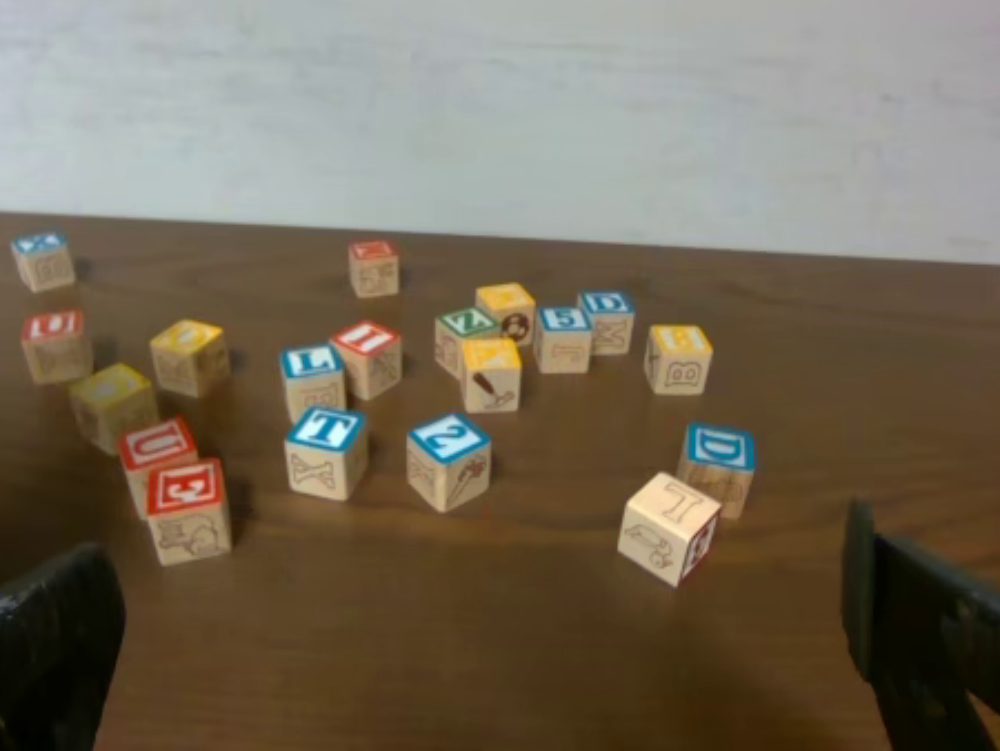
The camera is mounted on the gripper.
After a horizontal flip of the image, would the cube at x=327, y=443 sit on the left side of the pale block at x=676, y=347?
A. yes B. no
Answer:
B.
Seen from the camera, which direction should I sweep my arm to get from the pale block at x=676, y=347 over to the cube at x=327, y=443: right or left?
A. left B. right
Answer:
A.
